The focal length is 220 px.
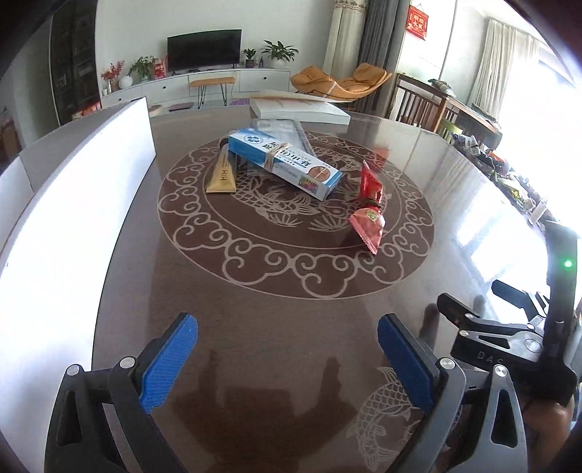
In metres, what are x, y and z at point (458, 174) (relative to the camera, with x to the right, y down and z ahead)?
(0.423, -0.189, 0.402)

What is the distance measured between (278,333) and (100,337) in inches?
5.62

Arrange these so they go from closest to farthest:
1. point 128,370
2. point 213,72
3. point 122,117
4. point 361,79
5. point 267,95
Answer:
1. point 128,370
2. point 122,117
3. point 267,95
4. point 361,79
5. point 213,72

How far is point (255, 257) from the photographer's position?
0.614 feet

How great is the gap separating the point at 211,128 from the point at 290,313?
36.9 centimetres

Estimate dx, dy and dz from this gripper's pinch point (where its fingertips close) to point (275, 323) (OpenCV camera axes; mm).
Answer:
(-7, 16, 23)

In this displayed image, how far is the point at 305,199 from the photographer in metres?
0.243

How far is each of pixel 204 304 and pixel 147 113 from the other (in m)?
0.276

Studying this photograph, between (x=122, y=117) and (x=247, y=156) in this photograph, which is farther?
(x=247, y=156)

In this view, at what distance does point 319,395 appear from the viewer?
124mm

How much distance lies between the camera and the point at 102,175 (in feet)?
0.477

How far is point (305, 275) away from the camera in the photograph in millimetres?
181

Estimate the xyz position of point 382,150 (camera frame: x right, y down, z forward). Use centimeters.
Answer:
(19.2, -20.1, 37.9)

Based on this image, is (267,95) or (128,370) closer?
(128,370)

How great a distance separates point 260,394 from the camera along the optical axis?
12.1 cm

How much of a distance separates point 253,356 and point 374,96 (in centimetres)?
288.8

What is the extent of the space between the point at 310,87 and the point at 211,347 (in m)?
2.182

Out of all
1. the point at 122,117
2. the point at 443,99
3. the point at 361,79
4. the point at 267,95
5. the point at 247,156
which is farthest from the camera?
the point at 361,79

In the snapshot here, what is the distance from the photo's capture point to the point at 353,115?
1.692 feet

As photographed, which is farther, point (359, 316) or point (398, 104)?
point (398, 104)

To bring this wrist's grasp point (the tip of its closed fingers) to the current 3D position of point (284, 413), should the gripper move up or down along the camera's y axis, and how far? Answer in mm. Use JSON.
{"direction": "down", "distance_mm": 67}

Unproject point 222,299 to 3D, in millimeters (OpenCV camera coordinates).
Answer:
(-46, 35, 160)

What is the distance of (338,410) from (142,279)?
0.590 feet

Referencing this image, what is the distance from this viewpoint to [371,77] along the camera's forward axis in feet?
5.270

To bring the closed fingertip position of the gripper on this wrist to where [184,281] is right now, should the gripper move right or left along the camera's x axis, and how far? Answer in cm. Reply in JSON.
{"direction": "left", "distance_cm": 8.0}

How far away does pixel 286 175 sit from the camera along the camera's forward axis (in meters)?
0.245

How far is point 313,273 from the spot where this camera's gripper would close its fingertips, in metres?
0.060
